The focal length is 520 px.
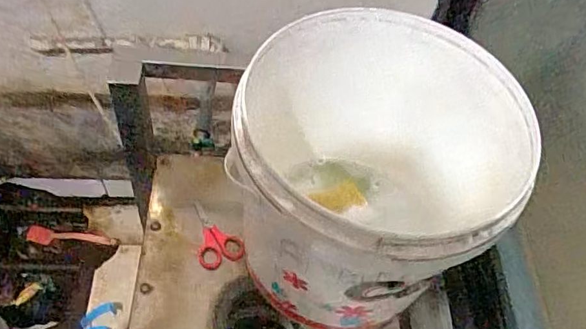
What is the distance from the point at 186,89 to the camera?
119.1 centimetres

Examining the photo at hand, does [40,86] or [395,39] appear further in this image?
[40,86]

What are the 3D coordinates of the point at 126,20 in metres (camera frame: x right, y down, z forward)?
(-0.346, -0.299, 1.072)

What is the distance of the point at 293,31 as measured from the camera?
608mm

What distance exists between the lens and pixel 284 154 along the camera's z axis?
0.795 metres

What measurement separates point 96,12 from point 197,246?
531mm

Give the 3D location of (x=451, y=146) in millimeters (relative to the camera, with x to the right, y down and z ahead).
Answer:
(203, -23, 672)

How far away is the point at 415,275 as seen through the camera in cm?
52.5

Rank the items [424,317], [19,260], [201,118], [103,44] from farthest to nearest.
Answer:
[19,260] → [201,118] → [103,44] → [424,317]

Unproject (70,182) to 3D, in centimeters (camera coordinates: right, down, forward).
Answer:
(-65.5, 5.2, 150.0)

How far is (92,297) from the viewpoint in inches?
53.77

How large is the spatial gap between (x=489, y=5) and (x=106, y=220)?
4.088 ft

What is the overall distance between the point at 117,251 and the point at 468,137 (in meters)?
1.112

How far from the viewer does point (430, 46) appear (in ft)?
2.062

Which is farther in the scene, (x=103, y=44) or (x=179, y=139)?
(x=179, y=139)

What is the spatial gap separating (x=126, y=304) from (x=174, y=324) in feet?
2.411

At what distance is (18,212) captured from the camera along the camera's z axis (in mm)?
1550

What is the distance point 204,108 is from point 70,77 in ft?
0.994

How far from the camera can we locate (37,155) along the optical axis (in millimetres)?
1326

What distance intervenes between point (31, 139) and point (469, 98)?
107.6 cm

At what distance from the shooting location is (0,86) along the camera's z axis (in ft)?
3.846

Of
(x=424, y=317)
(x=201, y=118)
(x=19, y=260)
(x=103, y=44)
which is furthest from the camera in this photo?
(x=19, y=260)

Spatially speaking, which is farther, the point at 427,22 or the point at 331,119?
the point at 331,119
